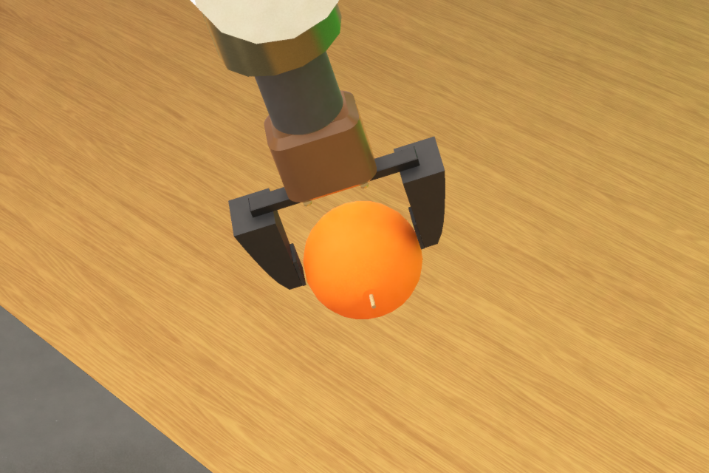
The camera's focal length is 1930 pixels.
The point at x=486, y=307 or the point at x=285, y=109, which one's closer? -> point at x=285, y=109
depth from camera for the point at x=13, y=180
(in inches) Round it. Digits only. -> 138
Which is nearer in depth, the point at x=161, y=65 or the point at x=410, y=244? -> point at x=410, y=244
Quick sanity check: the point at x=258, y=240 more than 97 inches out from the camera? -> no
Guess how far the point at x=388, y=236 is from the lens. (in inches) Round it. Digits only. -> 44
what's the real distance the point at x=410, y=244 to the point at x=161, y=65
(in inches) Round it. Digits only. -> 116
